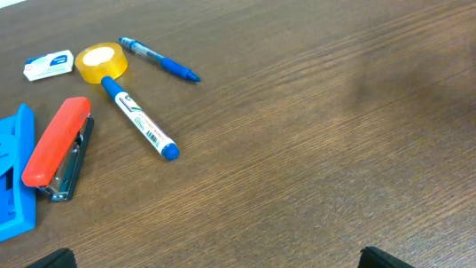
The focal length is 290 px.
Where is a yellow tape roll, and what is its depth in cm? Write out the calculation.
Position in the image: (101, 61)
Endpoints: (80, 72), (123, 53)
Apparent size = √((123 - 80)² + (72 - 53)²) = 47 px
Physical size ≈ 5.2 cm
Depth = focal length × physical size / apparent size = 290 × 5.2 / 47 = 32.1 cm
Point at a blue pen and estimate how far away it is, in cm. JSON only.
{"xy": [176, 69], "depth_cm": 31.5}
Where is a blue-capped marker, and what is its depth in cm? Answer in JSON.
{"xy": [164, 145], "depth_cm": 24.9}
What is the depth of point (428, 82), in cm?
27.6
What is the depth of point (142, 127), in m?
0.266
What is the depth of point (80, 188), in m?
0.250
